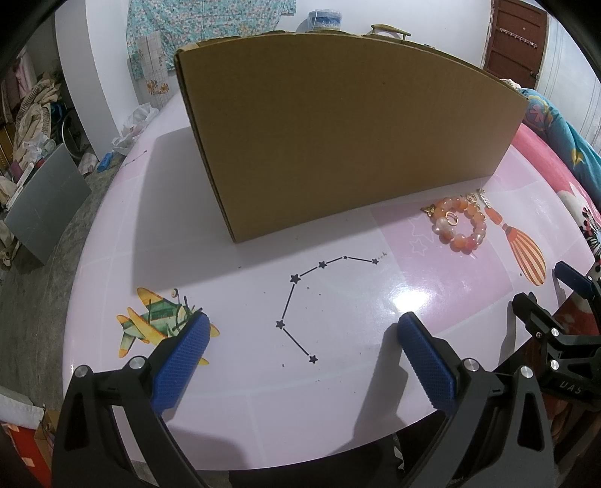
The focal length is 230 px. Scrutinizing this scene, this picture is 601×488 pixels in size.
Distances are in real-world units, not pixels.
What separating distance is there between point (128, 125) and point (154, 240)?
5.261 feet

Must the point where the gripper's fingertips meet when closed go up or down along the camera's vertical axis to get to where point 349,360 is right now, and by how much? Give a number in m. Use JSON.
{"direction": "down", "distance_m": 0.019}

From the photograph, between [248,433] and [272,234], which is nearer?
[248,433]

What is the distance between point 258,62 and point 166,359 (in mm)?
113

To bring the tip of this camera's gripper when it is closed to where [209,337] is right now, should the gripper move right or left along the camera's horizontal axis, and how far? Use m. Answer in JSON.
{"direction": "left", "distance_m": 0.048}

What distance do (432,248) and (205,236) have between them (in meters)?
0.154

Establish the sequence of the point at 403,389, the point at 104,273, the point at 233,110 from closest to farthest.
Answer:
the point at 233,110
the point at 403,389
the point at 104,273

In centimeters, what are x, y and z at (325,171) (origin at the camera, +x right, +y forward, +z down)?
(1.3, 11.9, -4.3)

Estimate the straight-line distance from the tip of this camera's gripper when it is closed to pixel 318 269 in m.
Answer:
0.027

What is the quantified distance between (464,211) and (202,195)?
0.215m

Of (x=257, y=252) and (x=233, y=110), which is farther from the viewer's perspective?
(x=257, y=252)

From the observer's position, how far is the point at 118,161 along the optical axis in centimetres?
105.8

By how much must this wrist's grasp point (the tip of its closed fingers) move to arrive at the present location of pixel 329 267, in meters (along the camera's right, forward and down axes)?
(0.016, 0.003, -0.026)

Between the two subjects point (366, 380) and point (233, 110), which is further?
point (366, 380)

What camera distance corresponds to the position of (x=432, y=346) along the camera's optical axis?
2.98 inches

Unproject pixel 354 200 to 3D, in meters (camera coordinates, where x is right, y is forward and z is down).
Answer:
(0.036, 0.149, -0.035)

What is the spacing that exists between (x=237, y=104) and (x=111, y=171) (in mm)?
1552

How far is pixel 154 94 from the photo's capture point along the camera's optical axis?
3.785ft

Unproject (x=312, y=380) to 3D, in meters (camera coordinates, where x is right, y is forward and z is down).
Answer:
(0.006, 0.099, 0.062)

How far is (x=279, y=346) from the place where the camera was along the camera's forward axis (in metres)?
0.109

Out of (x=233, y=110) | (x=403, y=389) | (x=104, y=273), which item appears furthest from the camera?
(x=104, y=273)

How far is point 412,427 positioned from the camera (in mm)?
82

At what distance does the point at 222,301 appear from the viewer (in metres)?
0.121

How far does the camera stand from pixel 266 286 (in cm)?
12.7

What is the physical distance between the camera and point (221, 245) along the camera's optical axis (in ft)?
0.465

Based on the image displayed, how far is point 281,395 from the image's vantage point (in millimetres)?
95

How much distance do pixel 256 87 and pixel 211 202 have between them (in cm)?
10.9
